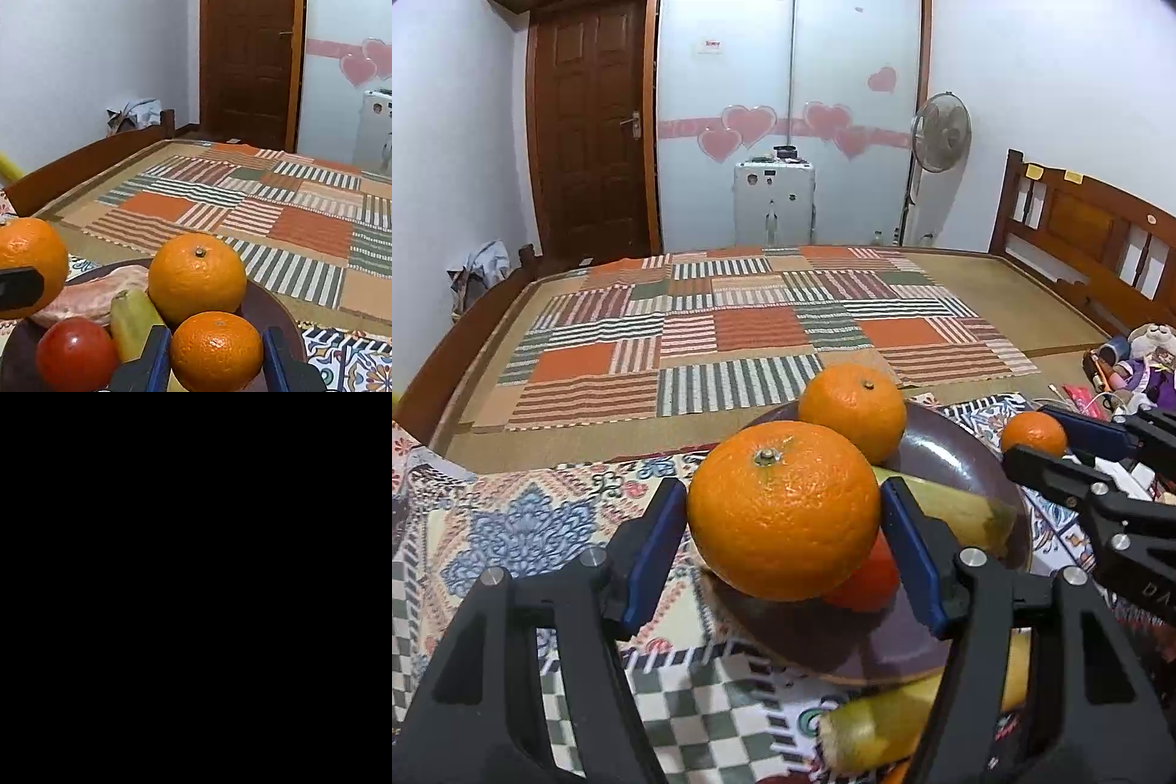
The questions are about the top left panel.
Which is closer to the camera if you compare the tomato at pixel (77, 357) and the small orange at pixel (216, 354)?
the small orange
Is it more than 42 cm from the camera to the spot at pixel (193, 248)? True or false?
false
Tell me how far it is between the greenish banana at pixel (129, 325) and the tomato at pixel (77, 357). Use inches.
1.4 in
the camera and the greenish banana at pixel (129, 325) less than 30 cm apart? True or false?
true
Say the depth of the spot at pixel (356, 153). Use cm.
154.4 cm
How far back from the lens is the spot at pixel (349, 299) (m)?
0.504 m
